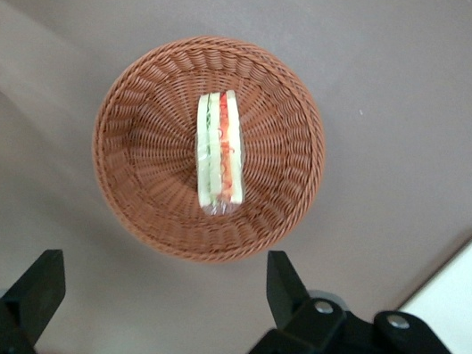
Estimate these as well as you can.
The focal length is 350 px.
Advance the TCP 0.5 meters along its approach direction: would it remain short of the sandwich?
No.
how far sideways is the sandwich from the tool tip
[meters]
0.042 meters right.
